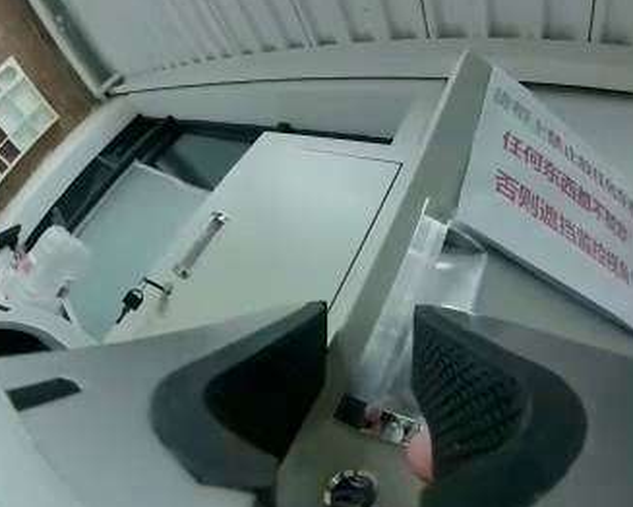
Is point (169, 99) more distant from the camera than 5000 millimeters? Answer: No.
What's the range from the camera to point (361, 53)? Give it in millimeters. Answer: Approx. 1219 millimeters.
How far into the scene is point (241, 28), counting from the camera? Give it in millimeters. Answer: Approx. 1575 millimeters.
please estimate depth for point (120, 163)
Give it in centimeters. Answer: Approx. 257.7 centimeters.
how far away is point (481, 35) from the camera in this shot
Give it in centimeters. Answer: Approx. 89.7 centimeters.
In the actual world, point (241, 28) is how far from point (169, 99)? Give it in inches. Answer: Approx. 51.4 inches.
